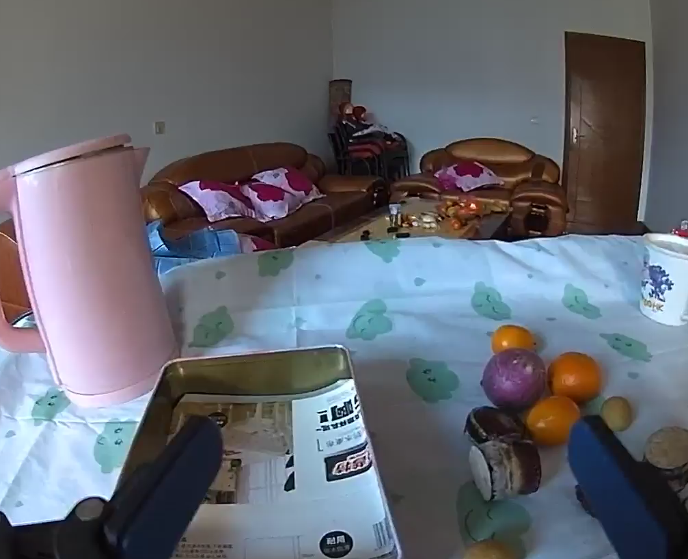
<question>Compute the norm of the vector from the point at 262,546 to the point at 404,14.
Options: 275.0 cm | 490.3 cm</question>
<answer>490.3 cm</answer>
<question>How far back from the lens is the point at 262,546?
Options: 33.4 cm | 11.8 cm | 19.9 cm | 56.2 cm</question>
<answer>19.9 cm</answer>
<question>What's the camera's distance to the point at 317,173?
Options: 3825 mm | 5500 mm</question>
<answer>3825 mm</answer>
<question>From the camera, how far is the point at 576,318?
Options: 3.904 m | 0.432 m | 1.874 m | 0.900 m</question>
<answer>0.432 m</answer>
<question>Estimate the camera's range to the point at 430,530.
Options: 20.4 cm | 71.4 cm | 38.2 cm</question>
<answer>20.4 cm</answer>
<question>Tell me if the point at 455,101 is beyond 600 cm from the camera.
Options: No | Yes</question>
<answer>No</answer>
